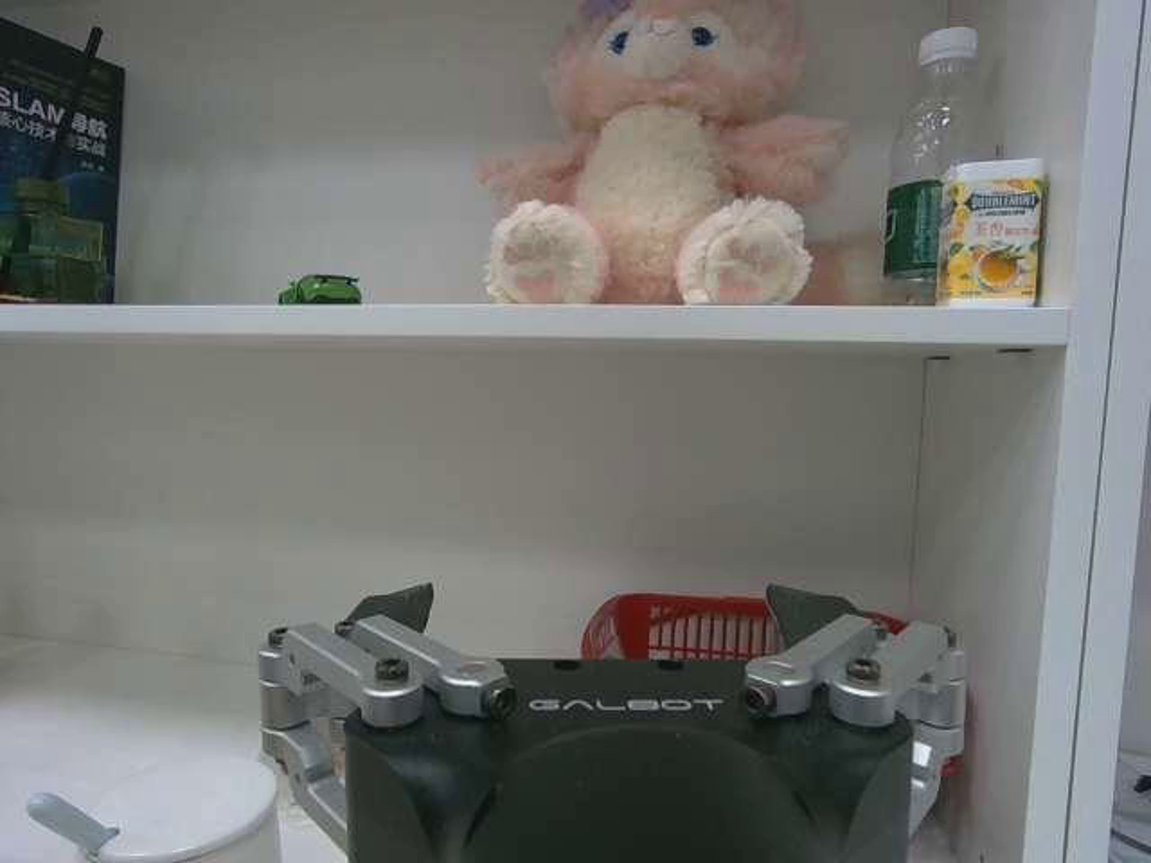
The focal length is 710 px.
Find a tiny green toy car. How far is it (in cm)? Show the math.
Pixel: (313, 288)
Edge pixels: (286, 290), (358, 290)
Apparent span = 358 - 286 = 72 px
True span ~ 4.8 cm
Distance = focal length * true span / apparent span = 710 * 4.8 / 72 = 47.3 cm
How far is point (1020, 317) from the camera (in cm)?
34.1
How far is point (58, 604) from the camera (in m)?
0.78
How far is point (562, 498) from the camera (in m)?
0.65
